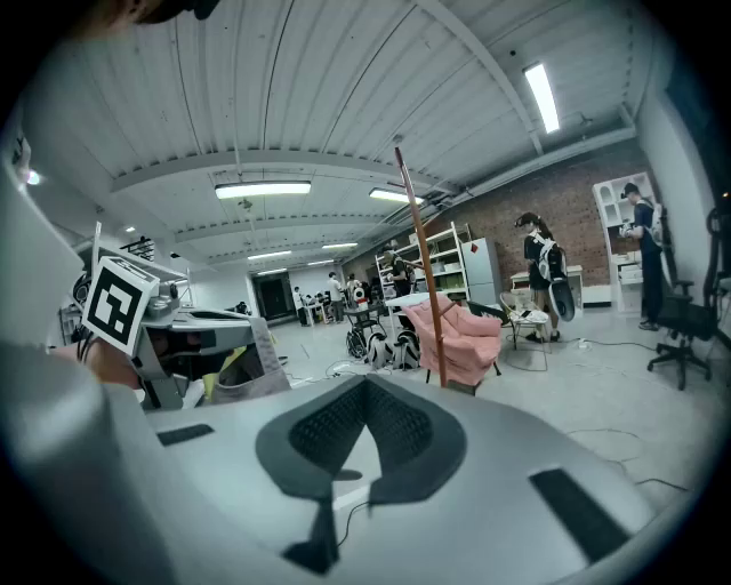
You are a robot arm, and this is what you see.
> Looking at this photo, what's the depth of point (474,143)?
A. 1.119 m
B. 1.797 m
B
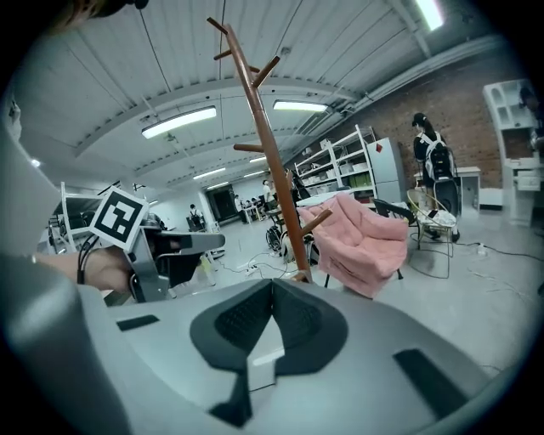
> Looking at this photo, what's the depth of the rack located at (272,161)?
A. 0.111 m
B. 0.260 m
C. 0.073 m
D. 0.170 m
B
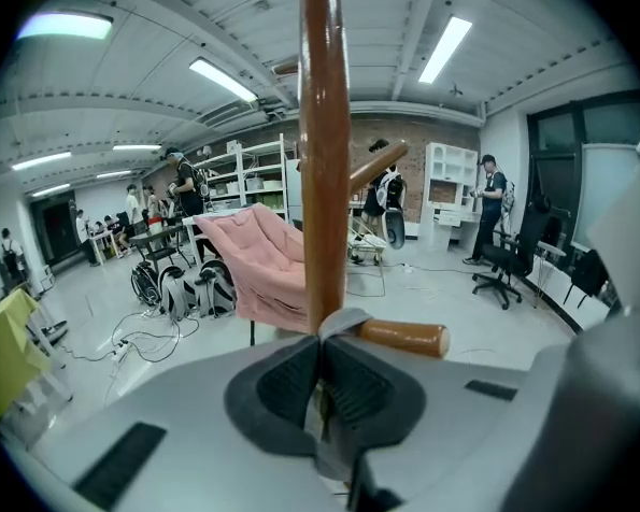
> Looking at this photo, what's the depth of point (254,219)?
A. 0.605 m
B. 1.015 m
B
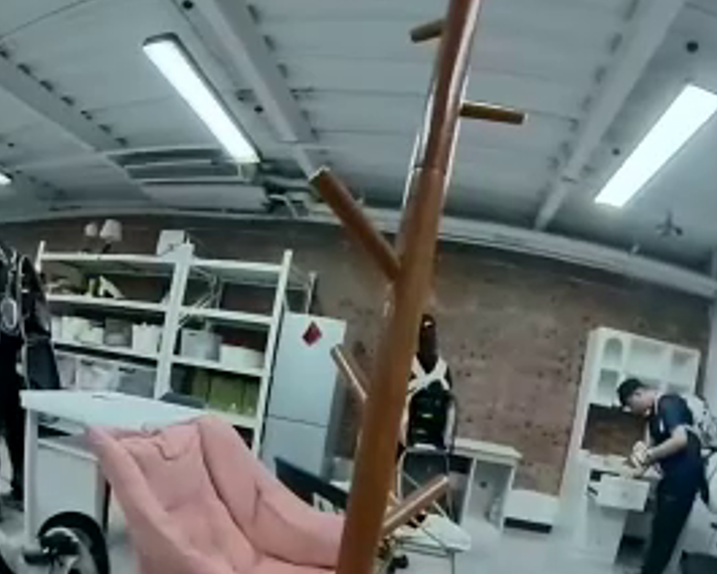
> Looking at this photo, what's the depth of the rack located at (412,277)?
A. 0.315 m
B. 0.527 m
A
